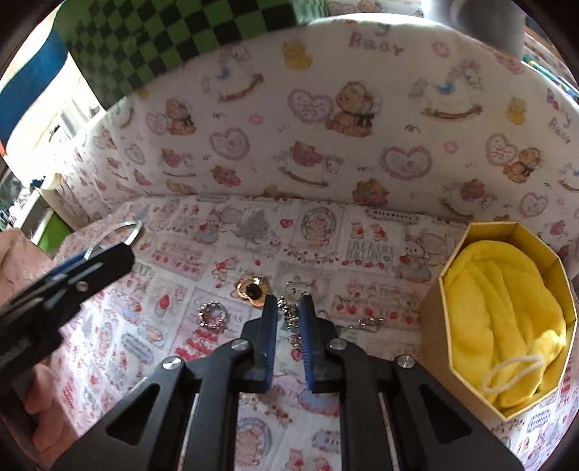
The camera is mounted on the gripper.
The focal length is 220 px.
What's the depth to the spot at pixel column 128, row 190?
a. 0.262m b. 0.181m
a
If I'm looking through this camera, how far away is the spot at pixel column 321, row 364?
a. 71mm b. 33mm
a
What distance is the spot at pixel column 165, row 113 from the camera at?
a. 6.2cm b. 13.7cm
b
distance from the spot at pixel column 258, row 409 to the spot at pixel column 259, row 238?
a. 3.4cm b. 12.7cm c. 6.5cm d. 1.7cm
b
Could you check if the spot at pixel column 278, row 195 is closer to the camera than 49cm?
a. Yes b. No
a
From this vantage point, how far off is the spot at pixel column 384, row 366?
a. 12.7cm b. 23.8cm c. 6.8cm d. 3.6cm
c
